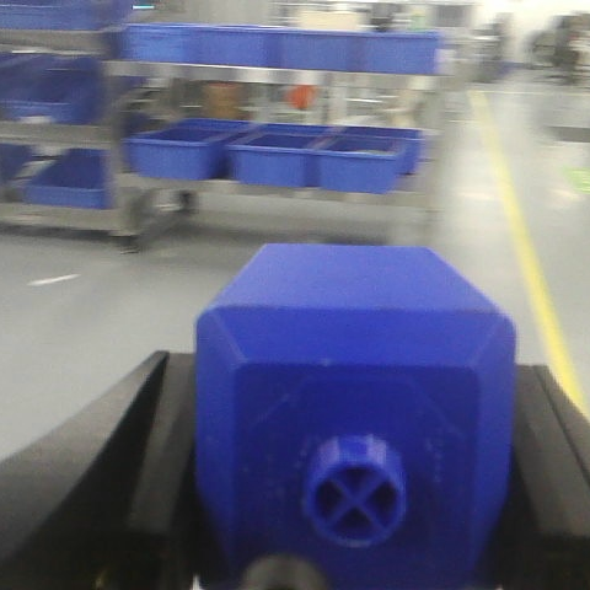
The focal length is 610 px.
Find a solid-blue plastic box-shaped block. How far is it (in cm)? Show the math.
Position in the image: (355, 368)
Edges: (197, 417), (511, 417)
Size in pixels = 511 − 197 = 314 px
Actual size ≈ 4.2 cm
Distance from the camera = focal length × actual size ÷ size in pixels = 610 × 4.2 ÷ 314 = 8.2 cm
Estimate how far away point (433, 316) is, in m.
0.083
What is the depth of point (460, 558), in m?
0.081
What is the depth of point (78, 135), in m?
2.549
